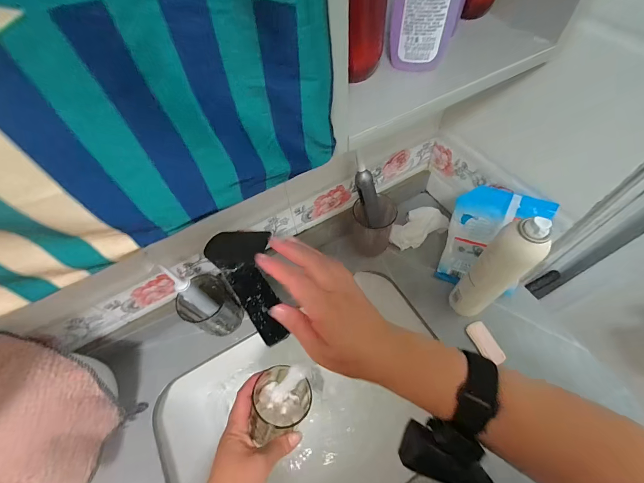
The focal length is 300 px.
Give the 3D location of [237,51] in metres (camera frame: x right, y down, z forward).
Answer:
(-0.041, -0.093, 0.149)

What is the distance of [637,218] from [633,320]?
22.0 cm

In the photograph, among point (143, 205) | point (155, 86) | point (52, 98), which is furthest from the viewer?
point (143, 205)

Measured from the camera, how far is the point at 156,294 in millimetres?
459

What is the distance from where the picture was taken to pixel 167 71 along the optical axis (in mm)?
143

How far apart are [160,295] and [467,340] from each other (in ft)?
1.58

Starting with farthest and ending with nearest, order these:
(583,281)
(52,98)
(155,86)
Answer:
(583,281) → (155,86) → (52,98)

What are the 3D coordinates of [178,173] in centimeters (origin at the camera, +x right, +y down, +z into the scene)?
(-7.9, -3.8, 16.7)

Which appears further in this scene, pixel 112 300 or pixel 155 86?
pixel 112 300

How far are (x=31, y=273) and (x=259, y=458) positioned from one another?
281mm

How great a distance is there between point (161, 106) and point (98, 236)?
90 mm

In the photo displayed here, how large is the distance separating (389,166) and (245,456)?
45.8 centimetres

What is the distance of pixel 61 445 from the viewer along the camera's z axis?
34.2cm

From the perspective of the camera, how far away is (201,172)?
0.17 m

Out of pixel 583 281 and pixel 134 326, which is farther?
pixel 583 281

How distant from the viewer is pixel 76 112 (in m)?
0.12

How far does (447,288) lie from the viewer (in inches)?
20.60

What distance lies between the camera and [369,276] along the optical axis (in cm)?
55.3

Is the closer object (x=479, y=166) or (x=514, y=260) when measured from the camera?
(x=514, y=260)

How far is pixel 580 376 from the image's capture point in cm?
43.3

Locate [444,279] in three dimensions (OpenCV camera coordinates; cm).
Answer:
(21.3, 6.6, 52.7)

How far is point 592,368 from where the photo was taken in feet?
1.42
